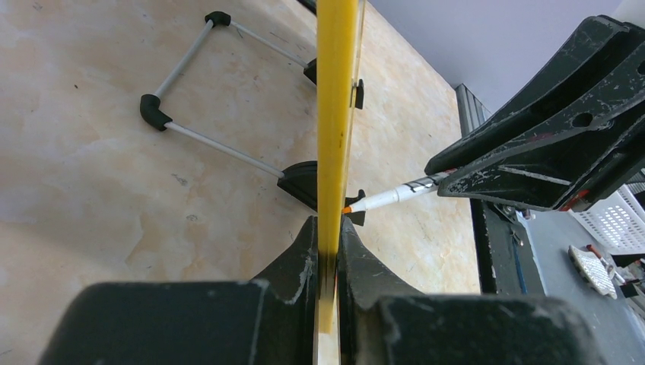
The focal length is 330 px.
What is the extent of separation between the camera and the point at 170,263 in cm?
17.3

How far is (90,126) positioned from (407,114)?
397 millimetres

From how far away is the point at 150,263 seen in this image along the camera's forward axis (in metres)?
0.17

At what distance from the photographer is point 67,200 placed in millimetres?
156

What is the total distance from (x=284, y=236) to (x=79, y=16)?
7.80 inches

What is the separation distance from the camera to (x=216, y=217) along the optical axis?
0.665ft

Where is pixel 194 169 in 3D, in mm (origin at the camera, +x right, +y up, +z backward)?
(-86, 9, -210)

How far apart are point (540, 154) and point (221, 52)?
256 millimetres

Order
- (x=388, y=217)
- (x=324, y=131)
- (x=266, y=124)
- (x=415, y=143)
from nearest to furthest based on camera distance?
(x=324, y=131) < (x=266, y=124) < (x=388, y=217) < (x=415, y=143)

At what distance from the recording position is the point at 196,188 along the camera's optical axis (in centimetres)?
20.4

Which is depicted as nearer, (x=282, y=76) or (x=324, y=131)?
(x=324, y=131)

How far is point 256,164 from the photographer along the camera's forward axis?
0.24m

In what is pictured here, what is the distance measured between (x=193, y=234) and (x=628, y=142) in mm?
246

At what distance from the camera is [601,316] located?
0.57m

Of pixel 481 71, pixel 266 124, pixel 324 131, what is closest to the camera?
pixel 324 131

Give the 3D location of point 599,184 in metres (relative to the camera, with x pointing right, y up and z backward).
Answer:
(0.160, -0.001, -0.191)

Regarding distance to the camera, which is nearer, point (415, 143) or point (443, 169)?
point (443, 169)

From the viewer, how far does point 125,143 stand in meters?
0.19

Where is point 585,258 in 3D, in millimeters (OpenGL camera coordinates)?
(508, -151, -641)

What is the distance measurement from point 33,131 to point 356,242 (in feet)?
0.56

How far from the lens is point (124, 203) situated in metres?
0.17

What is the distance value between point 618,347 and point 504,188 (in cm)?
57.8

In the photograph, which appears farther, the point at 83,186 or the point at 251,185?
the point at 251,185
